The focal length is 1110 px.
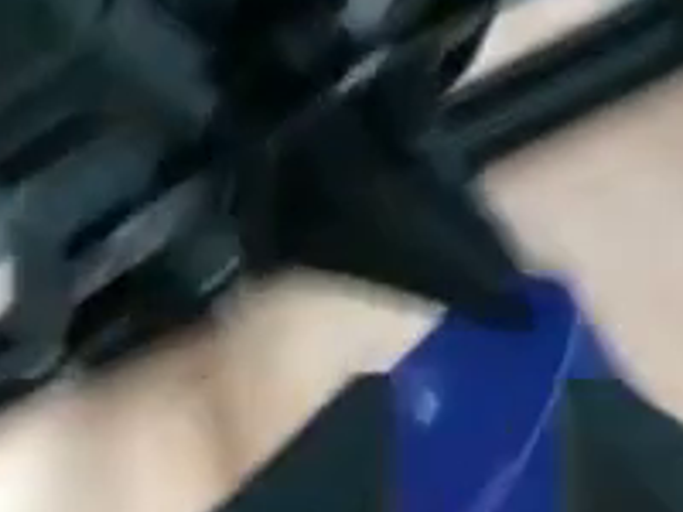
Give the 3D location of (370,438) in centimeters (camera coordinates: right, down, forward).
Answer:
(0.2, 1.5, 9.0)

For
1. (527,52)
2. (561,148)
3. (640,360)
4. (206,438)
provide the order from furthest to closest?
(527,52)
(561,148)
(206,438)
(640,360)

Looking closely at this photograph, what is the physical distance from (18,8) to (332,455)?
9.84 inches

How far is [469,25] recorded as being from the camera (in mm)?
344

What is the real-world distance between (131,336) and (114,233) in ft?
1.227

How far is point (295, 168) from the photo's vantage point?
281mm

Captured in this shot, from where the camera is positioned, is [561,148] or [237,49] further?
[561,148]

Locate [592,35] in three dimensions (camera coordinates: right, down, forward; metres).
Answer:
(0.157, -0.138, 0.684)

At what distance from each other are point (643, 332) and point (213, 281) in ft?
0.832

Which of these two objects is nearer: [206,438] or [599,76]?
[206,438]

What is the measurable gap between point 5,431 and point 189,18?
1.313ft

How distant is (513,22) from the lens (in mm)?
764

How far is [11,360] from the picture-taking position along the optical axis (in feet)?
2.146

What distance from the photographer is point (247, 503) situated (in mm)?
77

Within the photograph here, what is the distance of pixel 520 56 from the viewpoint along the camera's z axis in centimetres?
70.2

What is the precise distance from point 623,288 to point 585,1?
12.13 inches

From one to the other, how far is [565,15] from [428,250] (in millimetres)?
503

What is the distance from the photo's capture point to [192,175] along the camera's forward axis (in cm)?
29.2

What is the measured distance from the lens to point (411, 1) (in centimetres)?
33.0

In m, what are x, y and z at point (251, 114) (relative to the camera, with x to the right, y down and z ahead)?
(-0.023, -0.037, 0.287)

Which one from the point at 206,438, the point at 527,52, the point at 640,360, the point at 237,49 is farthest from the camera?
the point at 527,52

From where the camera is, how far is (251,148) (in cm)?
27.9
